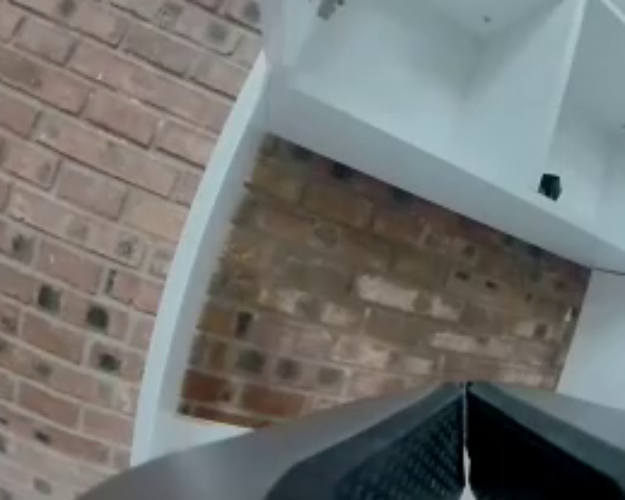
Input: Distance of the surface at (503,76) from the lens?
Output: 0.440 m
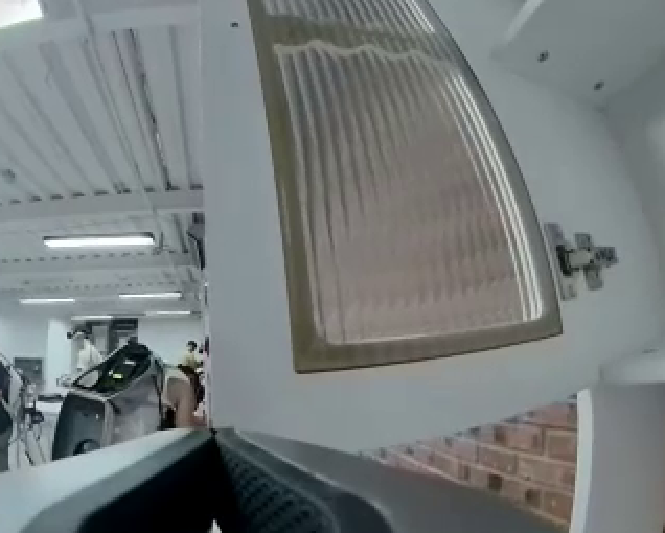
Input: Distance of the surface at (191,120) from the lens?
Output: 1.954 m
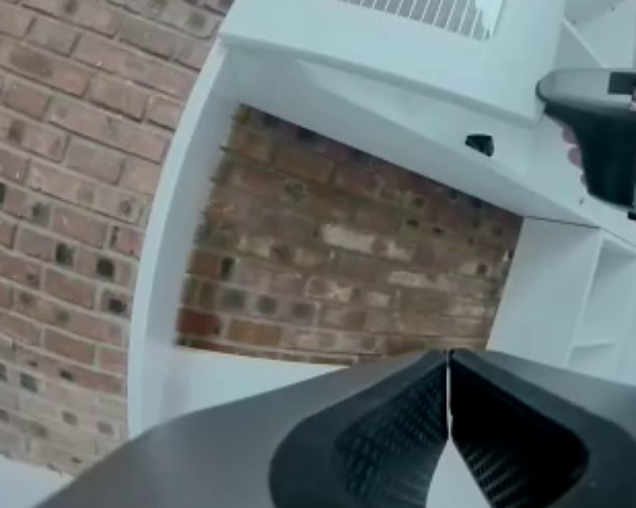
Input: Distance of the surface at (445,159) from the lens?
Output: 0.405 m
